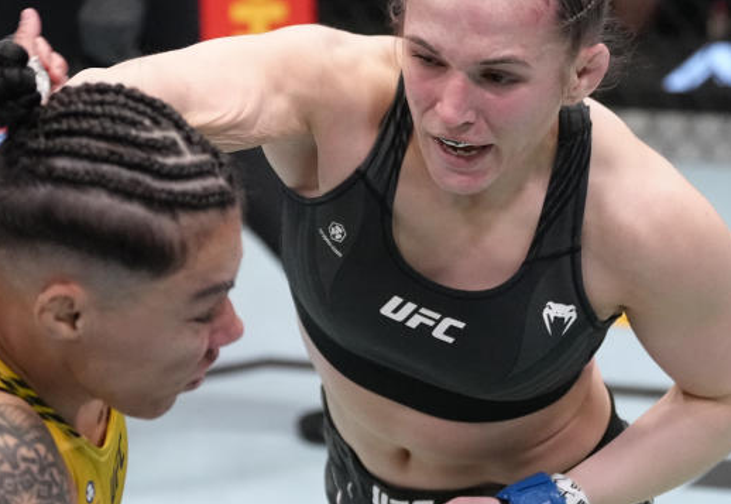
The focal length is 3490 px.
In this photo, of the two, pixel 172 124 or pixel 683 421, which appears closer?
pixel 172 124

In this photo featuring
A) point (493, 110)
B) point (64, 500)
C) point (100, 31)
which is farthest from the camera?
point (100, 31)

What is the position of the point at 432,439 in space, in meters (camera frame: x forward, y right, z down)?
(3.58, 0.07, 0.19)

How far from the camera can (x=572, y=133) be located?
335 centimetres

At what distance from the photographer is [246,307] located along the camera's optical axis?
7.94 m

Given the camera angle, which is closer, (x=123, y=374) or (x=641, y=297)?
(x=123, y=374)

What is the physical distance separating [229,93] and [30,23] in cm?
24

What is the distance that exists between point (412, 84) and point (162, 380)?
2.15 ft

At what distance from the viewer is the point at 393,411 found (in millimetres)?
3590

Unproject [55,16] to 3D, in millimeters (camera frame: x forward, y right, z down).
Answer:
(6189, -550, -419)

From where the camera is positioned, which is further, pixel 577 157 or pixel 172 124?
pixel 577 157

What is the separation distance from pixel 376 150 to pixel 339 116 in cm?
5

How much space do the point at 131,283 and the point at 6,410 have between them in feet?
0.43

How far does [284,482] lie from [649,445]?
9.27 ft

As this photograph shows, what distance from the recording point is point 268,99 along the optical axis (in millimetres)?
3348

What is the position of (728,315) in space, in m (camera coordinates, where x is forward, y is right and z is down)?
(3.29, 0.34, 0.06)

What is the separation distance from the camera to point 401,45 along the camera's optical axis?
3428 millimetres

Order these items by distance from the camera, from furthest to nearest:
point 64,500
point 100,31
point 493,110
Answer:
1. point 100,31
2. point 493,110
3. point 64,500

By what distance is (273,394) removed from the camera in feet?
23.0

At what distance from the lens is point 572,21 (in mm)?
3154

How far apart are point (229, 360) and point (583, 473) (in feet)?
13.0

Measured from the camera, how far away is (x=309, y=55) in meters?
3.41

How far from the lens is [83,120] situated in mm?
2567
